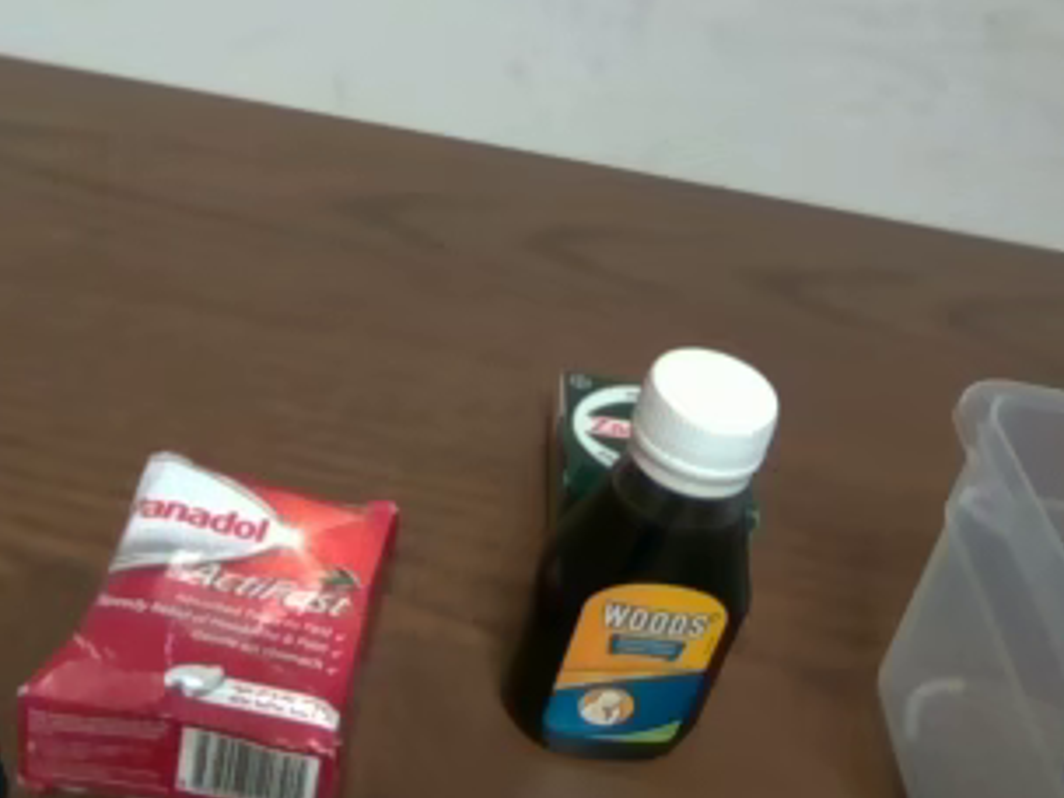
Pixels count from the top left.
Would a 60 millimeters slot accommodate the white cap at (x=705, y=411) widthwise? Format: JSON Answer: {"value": true}
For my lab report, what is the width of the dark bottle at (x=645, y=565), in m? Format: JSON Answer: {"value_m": 0.047}
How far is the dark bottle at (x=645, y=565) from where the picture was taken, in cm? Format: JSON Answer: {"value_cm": 25.8}
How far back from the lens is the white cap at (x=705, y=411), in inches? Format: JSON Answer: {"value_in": 9.7}
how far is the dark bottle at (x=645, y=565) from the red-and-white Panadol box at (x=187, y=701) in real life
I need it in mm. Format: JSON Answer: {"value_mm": 105}
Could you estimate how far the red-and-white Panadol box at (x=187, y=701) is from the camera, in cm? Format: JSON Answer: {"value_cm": 24.6}
